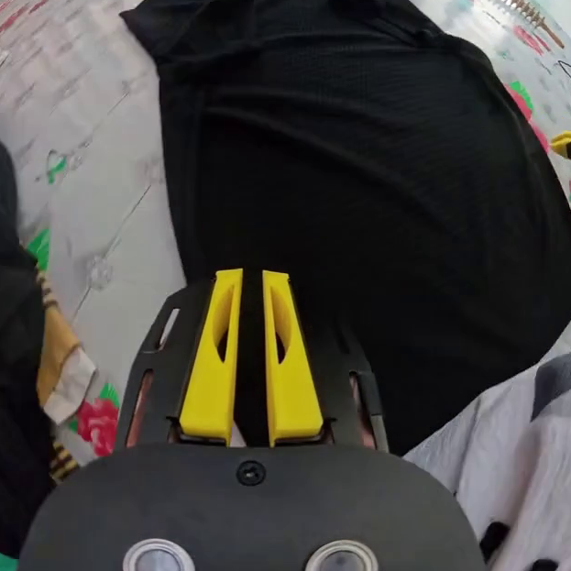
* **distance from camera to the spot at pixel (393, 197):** 0.243 m.
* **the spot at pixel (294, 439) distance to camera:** 0.064 m.
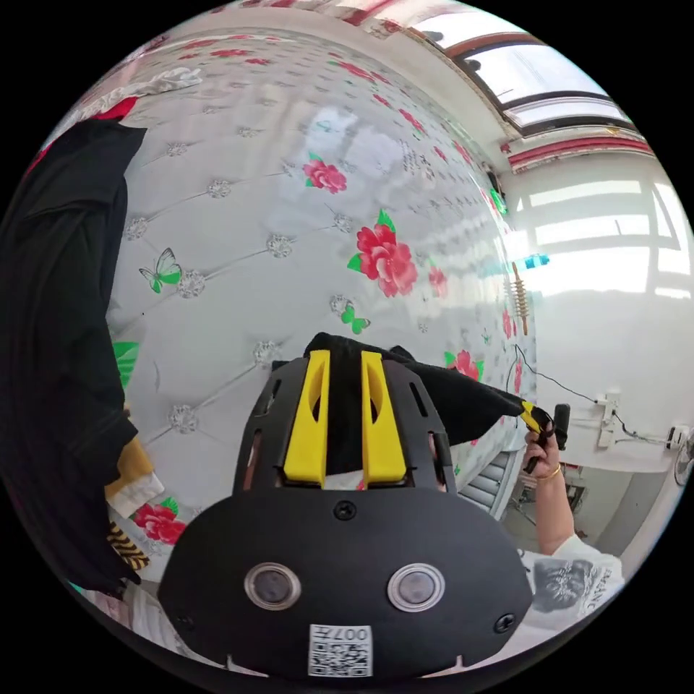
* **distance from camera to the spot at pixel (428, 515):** 0.043 m.
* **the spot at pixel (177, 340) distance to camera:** 0.183 m.
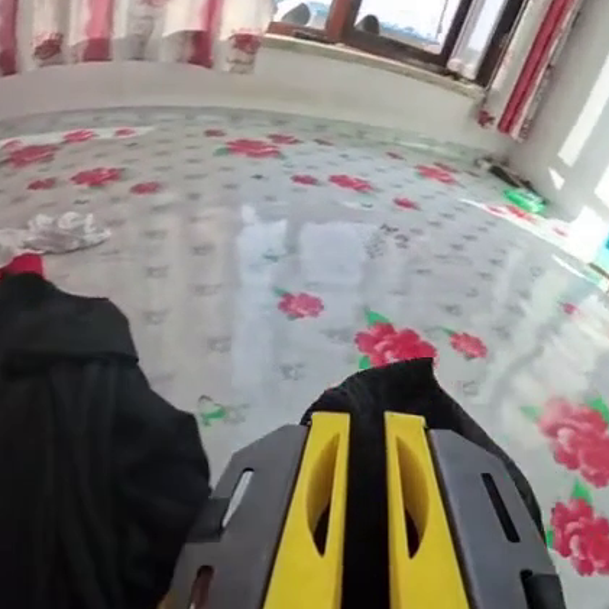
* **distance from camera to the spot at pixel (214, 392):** 0.592 m.
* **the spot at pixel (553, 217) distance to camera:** 1.800 m.
